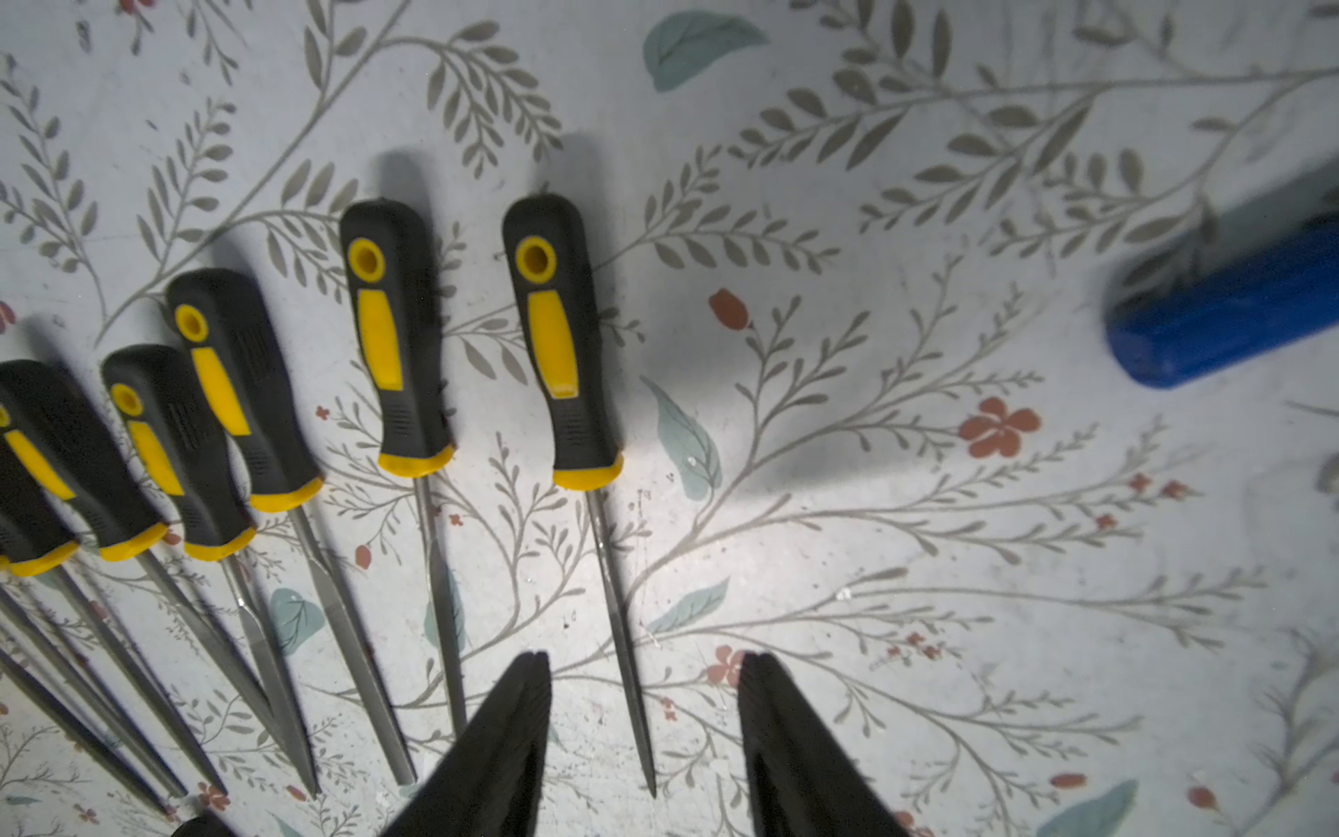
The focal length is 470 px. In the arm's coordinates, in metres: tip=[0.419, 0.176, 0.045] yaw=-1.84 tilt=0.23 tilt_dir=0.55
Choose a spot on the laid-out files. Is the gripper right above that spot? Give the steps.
Laid-out files: at (558, 348)
Where the gripper would land: (675, 563)
Gap right in the image ~ -0.025 m
Gap up in the image ~ 0.058 m
Image right, in the arm's axes = (cos(yaw), sin(yaw)) = (cos(-1.84), sin(-1.84)) = (-0.266, -0.964)
Image up, in the arm's axes = (-sin(yaw), cos(yaw)) = (0.964, -0.266)
Move = gap right * image right + gap up * image up = -0.025 * (-0.266, -0.964) + 0.058 * (0.964, -0.266) = (0.063, 0.009) m
New position = tip + move = (0.419, 0.176) + (0.063, 0.009) = (0.482, 0.185) m
Distance to move = sqrt(0.063**2 + 0.009**2) = 0.064 m
Lined up (within 0.02 m)? 0.064 >= 0.02, so no
